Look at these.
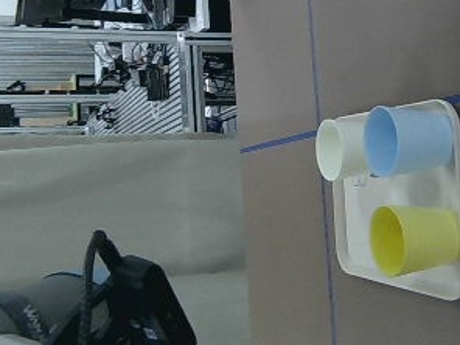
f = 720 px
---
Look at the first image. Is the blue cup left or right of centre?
Right

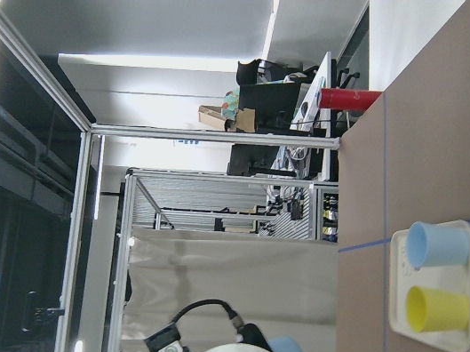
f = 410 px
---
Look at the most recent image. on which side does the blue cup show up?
Right

